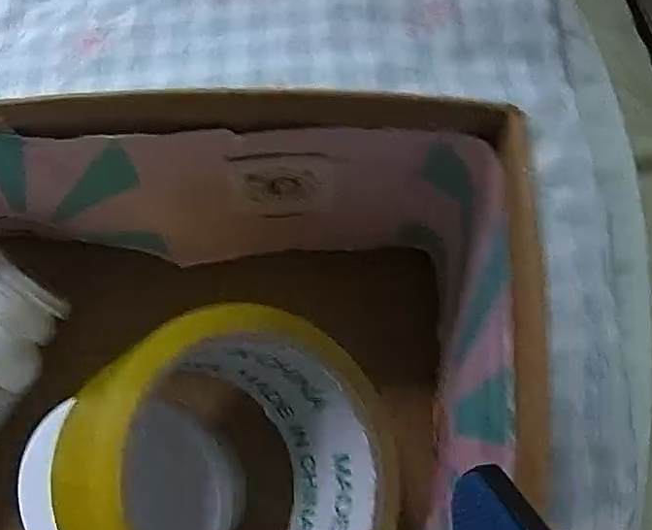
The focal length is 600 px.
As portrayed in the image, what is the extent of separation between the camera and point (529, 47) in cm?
25.0

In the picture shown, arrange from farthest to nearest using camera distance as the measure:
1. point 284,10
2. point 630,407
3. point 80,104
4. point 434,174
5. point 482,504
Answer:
point 284,10 → point 630,407 → point 434,174 → point 80,104 → point 482,504

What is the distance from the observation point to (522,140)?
132mm

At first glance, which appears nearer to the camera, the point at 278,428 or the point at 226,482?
the point at 226,482

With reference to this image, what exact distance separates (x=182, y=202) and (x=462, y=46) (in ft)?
0.50

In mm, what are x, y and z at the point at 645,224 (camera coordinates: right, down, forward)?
(138, -19, 229)

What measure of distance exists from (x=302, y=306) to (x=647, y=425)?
143mm

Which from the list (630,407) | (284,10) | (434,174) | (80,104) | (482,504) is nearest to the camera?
(482,504)

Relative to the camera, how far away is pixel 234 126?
14.1 cm

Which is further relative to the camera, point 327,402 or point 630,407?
point 630,407

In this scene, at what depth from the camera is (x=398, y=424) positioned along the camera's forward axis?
20.2cm

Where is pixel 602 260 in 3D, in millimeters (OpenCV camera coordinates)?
(110, -3, 218)

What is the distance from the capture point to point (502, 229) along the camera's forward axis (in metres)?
0.14

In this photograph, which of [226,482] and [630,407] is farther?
[630,407]

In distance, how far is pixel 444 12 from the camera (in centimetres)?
25.5

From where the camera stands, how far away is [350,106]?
0.14m

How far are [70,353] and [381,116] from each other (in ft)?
0.48

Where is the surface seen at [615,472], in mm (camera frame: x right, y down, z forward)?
(113, 73, 197)

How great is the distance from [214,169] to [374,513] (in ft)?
0.35

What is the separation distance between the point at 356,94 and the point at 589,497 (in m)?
0.17

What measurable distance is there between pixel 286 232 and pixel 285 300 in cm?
2.9

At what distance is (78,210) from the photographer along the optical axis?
0.19m

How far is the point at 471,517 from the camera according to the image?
106 millimetres
